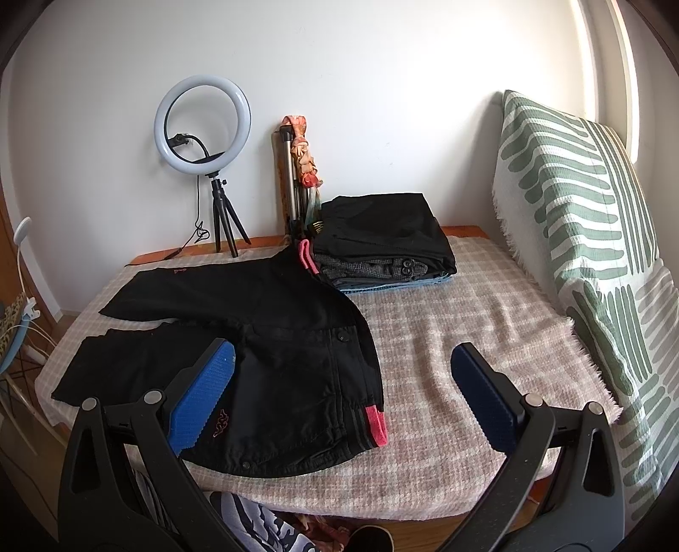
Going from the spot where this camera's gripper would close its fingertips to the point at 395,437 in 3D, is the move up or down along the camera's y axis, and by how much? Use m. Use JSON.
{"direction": "down", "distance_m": 0.152}

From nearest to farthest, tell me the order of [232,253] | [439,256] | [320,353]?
[320,353], [439,256], [232,253]

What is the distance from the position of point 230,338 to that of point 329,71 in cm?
60.6

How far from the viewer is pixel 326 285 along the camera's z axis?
1.381 feet

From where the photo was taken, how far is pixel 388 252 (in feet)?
1.358

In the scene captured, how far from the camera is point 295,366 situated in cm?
31.9

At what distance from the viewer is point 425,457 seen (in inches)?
8.53

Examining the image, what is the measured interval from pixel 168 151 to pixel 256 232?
0.343 metres

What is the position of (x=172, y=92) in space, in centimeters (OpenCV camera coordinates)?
(-38.1, -40.1, 40.1)

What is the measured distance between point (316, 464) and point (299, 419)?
0.195 feet

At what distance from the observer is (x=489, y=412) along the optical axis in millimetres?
68

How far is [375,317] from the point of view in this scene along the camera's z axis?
415mm

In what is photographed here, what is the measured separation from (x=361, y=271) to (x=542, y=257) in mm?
409

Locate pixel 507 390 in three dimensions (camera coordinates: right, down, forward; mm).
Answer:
(56, 40, 67)

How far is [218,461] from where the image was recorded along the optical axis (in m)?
0.209

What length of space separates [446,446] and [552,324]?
0.948 feet

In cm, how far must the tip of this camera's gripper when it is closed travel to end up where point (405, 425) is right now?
20.6

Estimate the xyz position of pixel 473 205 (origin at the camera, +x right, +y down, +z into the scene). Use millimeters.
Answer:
(388, -184, 676)

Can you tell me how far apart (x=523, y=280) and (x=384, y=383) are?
15.03 inches

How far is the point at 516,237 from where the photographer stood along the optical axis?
0.511 metres

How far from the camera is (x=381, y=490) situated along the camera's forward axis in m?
0.191

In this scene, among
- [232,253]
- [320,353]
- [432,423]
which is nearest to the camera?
[432,423]

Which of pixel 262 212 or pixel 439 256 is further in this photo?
pixel 262 212

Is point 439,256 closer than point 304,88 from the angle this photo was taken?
Yes

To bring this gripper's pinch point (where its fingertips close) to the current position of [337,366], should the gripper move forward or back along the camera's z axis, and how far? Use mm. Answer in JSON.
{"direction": "forward", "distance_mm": 185}

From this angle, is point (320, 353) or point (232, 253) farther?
point (232, 253)

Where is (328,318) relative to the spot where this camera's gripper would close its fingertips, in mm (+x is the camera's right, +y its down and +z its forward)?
(-20, 41, 275)
